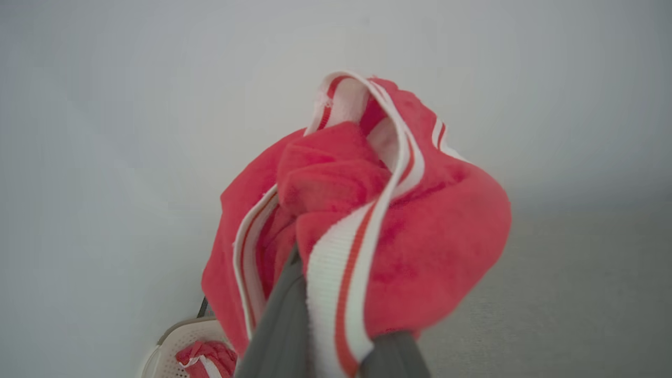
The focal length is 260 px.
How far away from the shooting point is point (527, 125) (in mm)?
464

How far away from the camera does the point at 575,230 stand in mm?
449

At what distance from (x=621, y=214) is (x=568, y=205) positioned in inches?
5.96

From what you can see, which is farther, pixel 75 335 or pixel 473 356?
pixel 75 335

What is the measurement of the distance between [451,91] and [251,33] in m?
0.331

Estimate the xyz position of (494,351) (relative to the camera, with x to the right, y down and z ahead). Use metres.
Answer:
(0.218, 0.234, 0.340)

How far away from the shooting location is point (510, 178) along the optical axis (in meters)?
0.560

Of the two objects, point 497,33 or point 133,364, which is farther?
point 133,364

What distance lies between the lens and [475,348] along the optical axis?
13.63 inches

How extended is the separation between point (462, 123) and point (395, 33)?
20.9cm

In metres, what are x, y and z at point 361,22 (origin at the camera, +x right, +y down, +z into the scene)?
(0.038, -0.225, 0.364)

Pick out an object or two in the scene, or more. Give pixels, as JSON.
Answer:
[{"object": "white perforated basket", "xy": [172, 335]}, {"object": "garment", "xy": [430, 236]}]

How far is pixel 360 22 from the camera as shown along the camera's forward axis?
36.4 centimetres

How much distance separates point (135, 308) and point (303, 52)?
682 mm

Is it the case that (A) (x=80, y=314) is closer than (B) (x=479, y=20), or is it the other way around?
(B) (x=479, y=20)

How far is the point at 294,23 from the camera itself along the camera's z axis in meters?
0.372

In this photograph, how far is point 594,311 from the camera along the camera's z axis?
35.0 cm

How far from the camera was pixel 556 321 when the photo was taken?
350mm
